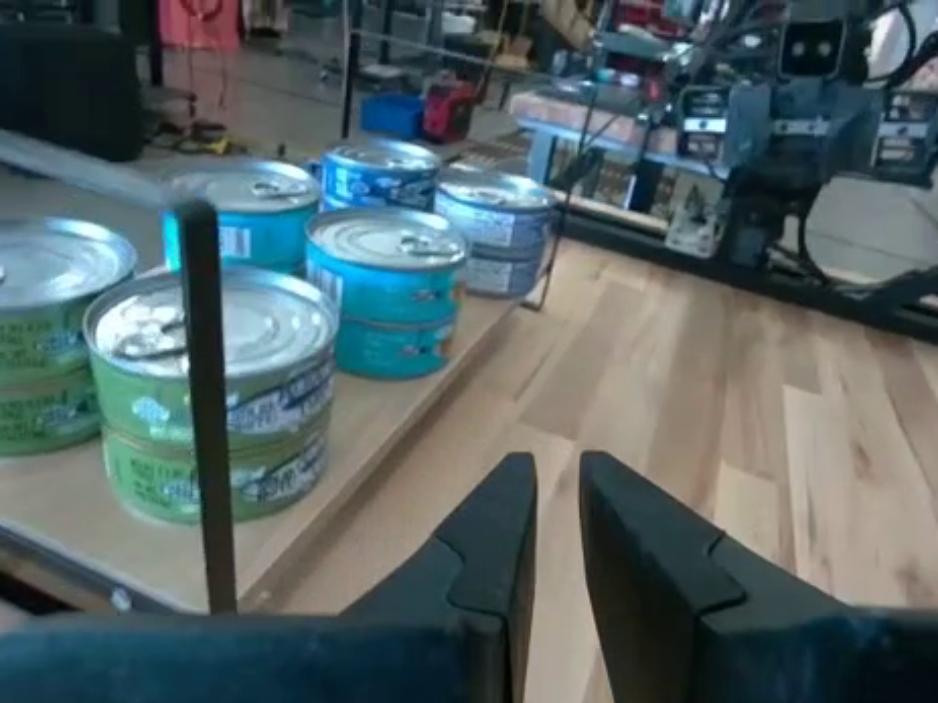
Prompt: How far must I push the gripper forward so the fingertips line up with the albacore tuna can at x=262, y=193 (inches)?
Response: Roughly 11.0 in.

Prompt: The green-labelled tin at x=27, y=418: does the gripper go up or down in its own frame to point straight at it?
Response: Down.

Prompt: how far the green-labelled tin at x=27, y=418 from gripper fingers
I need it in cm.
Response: Roughly 22.8 cm.

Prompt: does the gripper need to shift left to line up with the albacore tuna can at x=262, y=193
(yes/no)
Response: Yes.

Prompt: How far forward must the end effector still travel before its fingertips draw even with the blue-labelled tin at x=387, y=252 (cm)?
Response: Roughly 22.8 cm.

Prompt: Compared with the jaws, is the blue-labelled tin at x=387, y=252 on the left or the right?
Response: Left.

